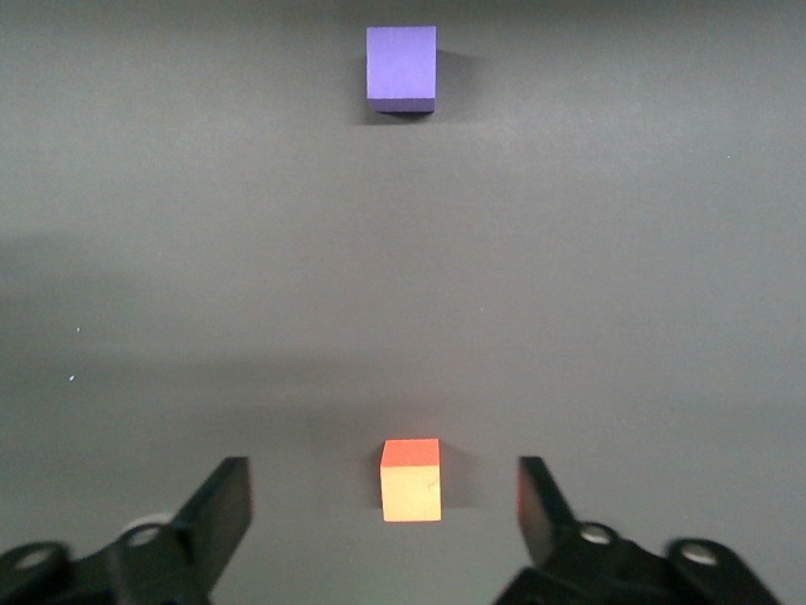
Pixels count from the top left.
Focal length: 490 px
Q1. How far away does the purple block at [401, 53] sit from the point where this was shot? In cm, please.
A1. Roughly 41.9 cm.

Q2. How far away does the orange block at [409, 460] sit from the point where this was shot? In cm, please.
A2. Roughly 50.6 cm.

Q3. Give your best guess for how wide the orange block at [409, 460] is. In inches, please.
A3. Roughly 2.4 in.

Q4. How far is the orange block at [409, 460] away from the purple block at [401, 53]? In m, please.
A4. It's about 0.389 m.

